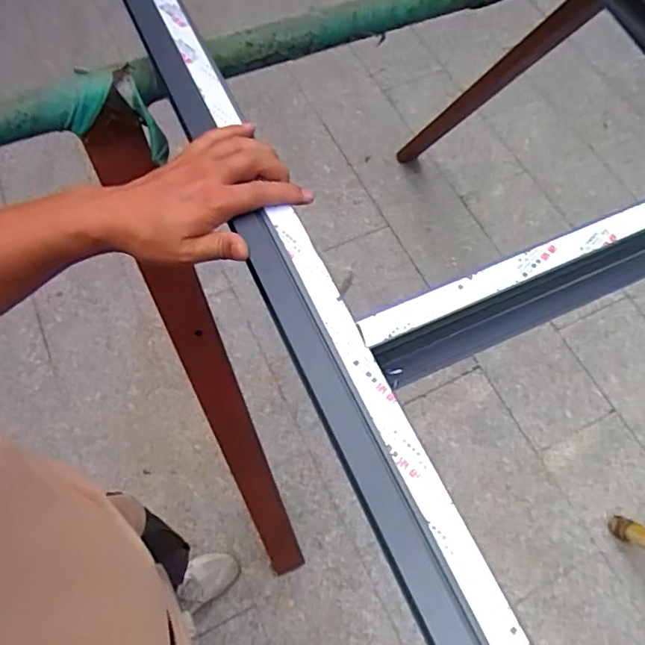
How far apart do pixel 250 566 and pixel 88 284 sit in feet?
3.527

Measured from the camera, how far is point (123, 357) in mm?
1738

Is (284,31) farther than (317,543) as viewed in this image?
No

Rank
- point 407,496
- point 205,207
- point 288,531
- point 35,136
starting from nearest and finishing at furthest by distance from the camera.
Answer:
point 407,496 < point 205,207 < point 35,136 < point 288,531

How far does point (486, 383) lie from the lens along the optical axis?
1.705 meters

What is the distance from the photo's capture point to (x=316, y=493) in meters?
1.539

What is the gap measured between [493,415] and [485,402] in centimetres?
4.6

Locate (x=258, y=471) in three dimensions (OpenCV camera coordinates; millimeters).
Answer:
(-141, 330, 1208)

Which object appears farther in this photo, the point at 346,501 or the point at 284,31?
the point at 346,501

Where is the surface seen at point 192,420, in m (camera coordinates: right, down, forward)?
(-0.387, 0.294, 1.630)

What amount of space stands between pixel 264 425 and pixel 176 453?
26.7cm

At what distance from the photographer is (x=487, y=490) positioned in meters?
1.563

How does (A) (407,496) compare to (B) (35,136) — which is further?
(B) (35,136)

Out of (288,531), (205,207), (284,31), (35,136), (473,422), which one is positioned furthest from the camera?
(473,422)

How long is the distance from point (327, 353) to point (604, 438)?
1469 mm

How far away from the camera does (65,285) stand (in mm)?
1857

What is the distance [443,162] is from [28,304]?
5.052 ft

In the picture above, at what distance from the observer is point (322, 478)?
1.545 meters

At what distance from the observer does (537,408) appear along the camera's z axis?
65.76 inches

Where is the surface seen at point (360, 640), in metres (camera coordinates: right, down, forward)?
(0.098, 0.811, 1.388)

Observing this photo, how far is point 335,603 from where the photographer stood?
143.2 cm

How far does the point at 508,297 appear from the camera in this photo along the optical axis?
0.505 meters

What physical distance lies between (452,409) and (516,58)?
976 millimetres
